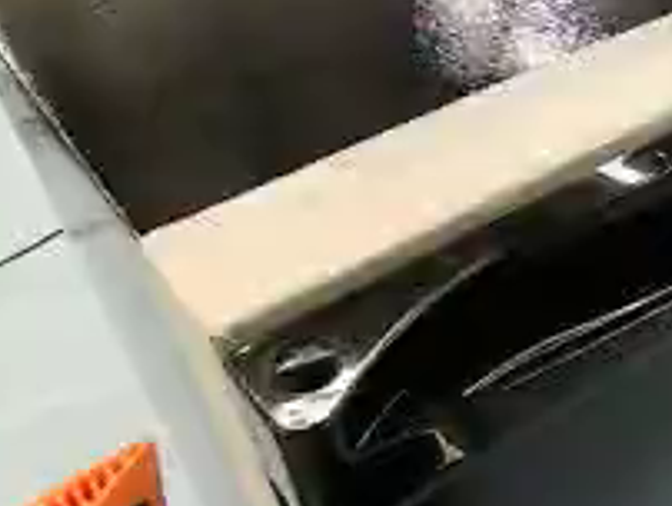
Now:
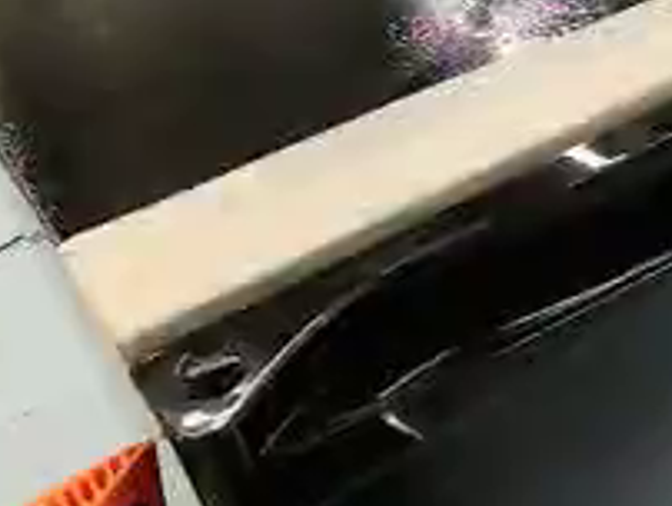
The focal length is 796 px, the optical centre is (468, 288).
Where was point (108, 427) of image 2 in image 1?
[137, 426]
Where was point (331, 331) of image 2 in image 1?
[420, 325]
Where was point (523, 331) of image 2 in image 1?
[601, 330]
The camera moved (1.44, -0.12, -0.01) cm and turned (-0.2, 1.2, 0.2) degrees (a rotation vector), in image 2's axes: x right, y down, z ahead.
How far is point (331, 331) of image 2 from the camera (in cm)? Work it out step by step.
In image 1: (420, 325)
Lens distortion: small
Without the rotation = (420, 325) rotated by (0.2, -1.2, -0.2) degrees = (403, 322)
Disparity in x = 403 − 331 = 72 px
Pixels from centre = 403 − 468 = -65 px
Depth = (focal length × move right − pixels from centre × move ahead) ÷ disparity = (796 × 1.44 − (-65) × (-0.01)) ÷ 72 = (1146.24 − 0.65) ÷ 72 = 1145.59 ÷ 72 = 15.9 cm
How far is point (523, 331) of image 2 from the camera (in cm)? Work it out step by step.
In image 1: (601, 330)
Lens distortion: small
Without the rotation = (601, 330) rotated by (0.2, -1.2, -0.2) degrees = (584, 327)
Disparity in x = 584 − 523 = 61 px
Pixels from centre = 584 − 468 = 116 px
Depth = (focal length × move right − pixels from centre × move ahead) ÷ disparity = (796 × 1.44 − 116 × (-0.01)) ÷ 61 = (1146.24 − (-1.16)) ÷ 61 = 1147.4 ÷ 61 = 18.8 cm
